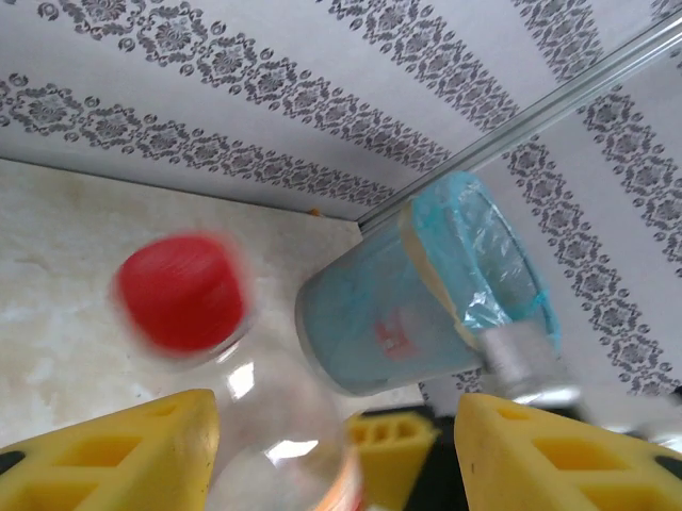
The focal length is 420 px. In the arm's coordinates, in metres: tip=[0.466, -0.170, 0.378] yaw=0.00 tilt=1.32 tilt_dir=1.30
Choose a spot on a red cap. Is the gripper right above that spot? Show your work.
Red cap: at (179, 293)
Going straight down, the gripper lands: below the picture
Gap right in the picture ~ -0.036 m
Gap up in the picture ~ 0.024 m
Picture right, in the arm's axes = (cos(yaw), sin(yaw)) = (cos(0.00), sin(0.00)) = (1.000, 0.000)
Picture up, in the arm's axes = (-sin(yaw), cos(yaw)) = (0.000, 1.000)
Move = gap right * picture right + gap up * picture up = -0.036 * (1.000, 0.000) + 0.024 * (0.000, 1.000) = (-0.036, 0.024) m
Target = tip + move = (0.466, -0.170) + (-0.036, 0.024) = (0.430, -0.146) m
Length of the move = sqrt((-0.036)**2 + 0.024**2) = 0.043 m
Lined up (within 0.02 m)? 0.043 >= 0.02, so no
